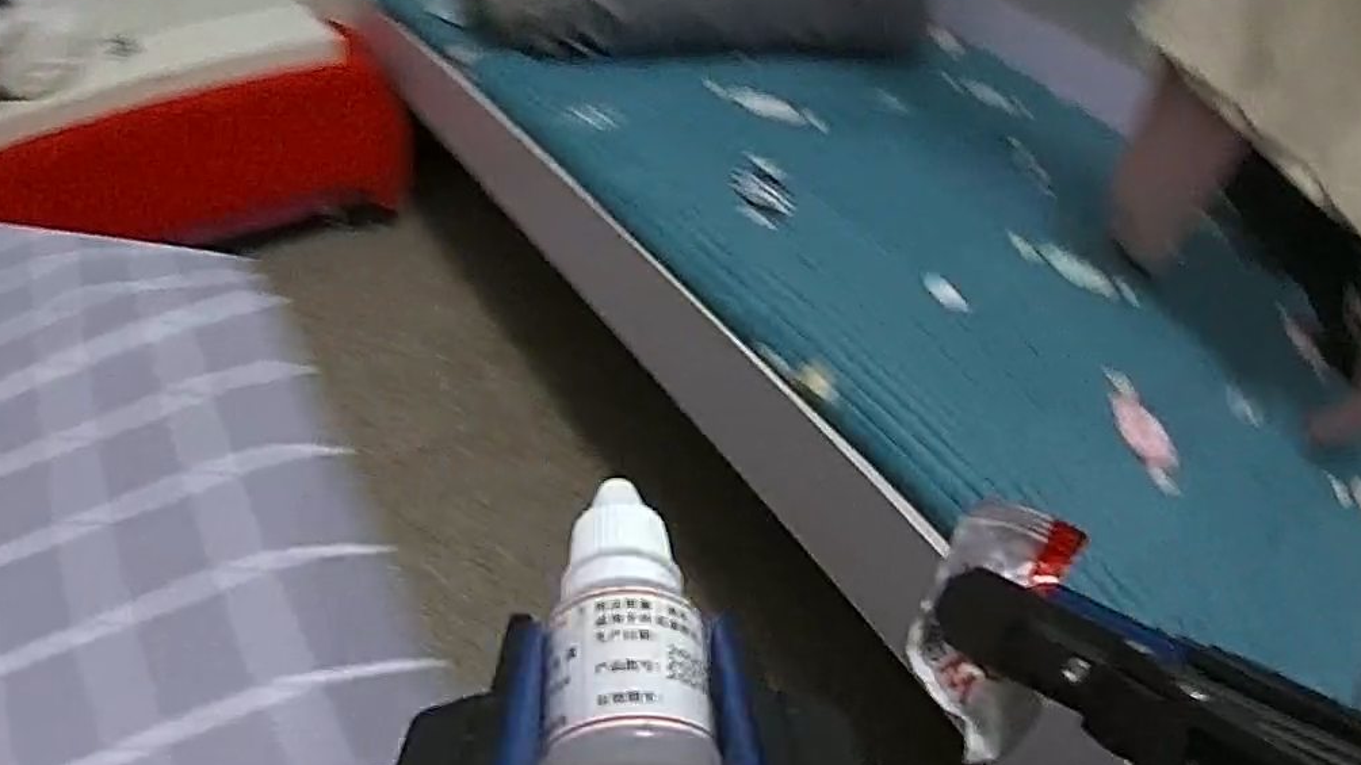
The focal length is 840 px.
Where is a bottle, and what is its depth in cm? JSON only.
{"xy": [633, 750], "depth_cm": 10.0}
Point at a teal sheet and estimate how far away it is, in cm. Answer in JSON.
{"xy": [897, 230], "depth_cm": 91.8}
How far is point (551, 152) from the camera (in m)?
0.991
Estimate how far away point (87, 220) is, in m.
1.168
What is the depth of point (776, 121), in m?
1.115
